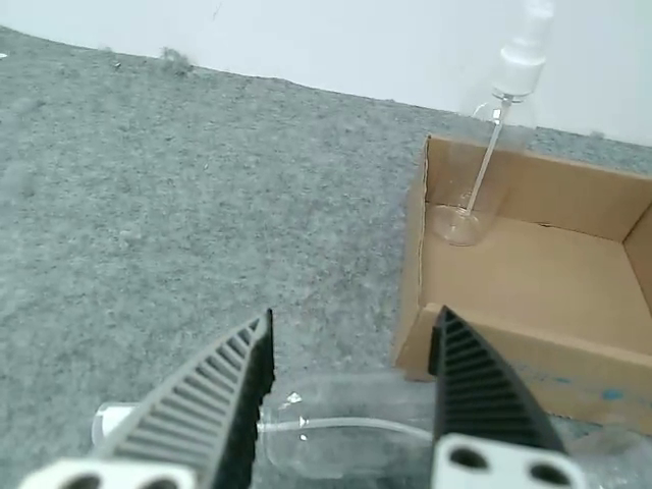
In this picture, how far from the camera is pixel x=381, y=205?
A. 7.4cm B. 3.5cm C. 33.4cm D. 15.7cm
C.
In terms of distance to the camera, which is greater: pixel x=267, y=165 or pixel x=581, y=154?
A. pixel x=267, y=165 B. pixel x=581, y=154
B.
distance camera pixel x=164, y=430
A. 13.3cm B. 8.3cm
B.
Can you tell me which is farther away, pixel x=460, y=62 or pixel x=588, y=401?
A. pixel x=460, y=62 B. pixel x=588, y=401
A.
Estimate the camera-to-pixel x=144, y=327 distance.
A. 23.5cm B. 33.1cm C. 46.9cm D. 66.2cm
A.
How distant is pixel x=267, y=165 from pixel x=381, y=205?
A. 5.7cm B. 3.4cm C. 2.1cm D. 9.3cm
D.
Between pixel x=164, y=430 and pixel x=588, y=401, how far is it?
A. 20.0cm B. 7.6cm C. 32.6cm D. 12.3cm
A.
